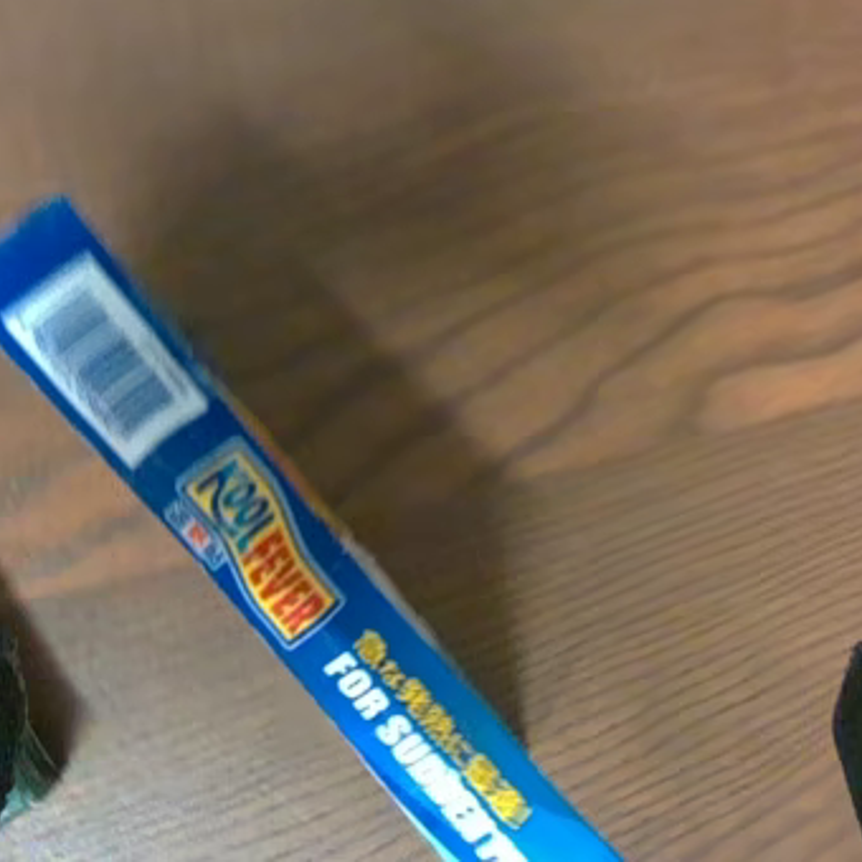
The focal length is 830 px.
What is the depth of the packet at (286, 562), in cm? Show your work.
Real size: about 2.3 cm
Endpoints: (236, 606), (333, 523)
Size in pixels = sqrt((333 - 236)^2 + (606 - 523)^2) = 128 px
Distance from the camera = focal length * real size / size in pixels = 830 * 2.3 / 128 = 14.9 cm
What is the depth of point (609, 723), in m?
0.248
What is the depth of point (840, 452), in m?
0.279
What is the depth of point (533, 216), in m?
0.273
